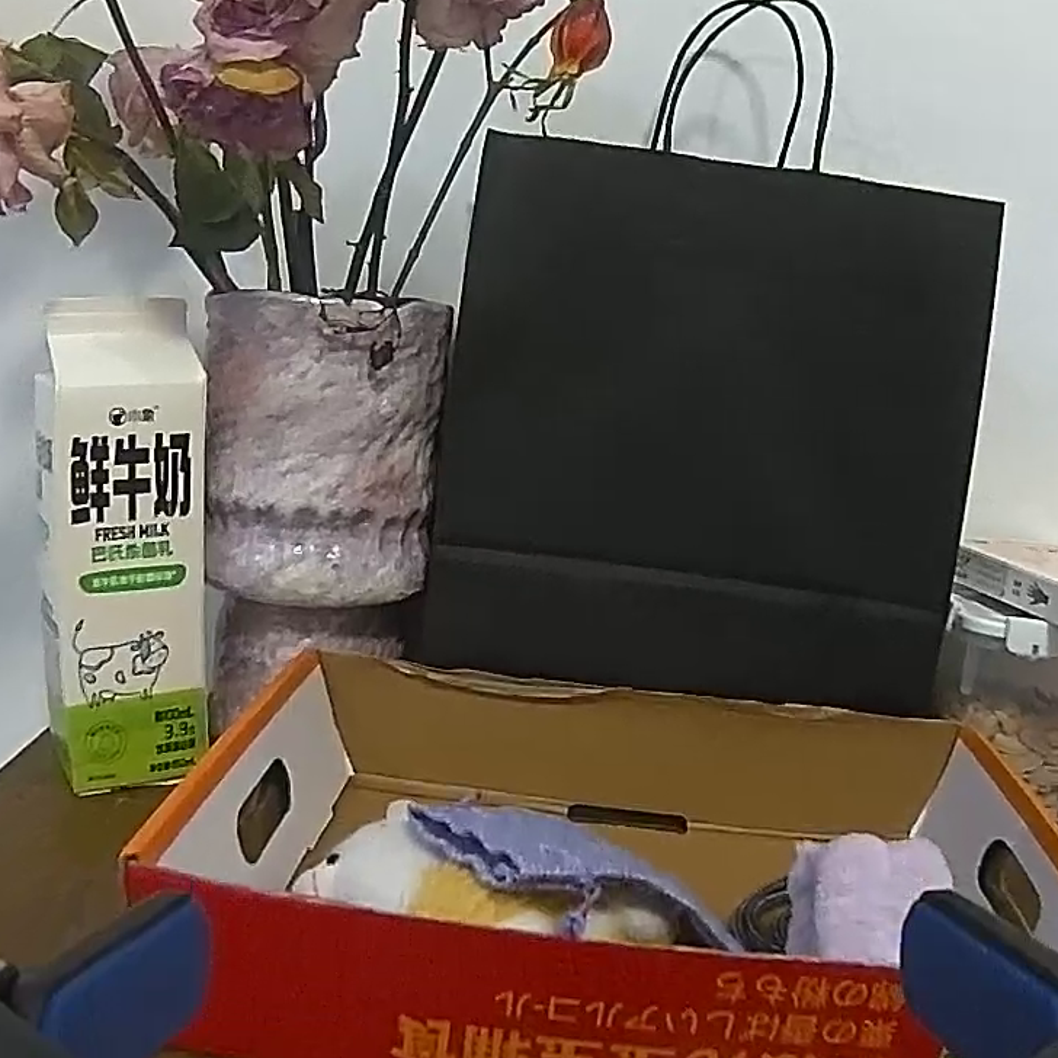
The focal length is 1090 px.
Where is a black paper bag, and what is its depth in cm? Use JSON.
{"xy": [711, 409], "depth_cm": 49.9}
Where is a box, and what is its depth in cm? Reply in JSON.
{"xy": [711, 789], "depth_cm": 52.9}
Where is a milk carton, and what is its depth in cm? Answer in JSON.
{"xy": [122, 401], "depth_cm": 45.1}
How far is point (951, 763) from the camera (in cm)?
51.5
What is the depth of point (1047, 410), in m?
0.601
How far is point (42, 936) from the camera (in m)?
0.376
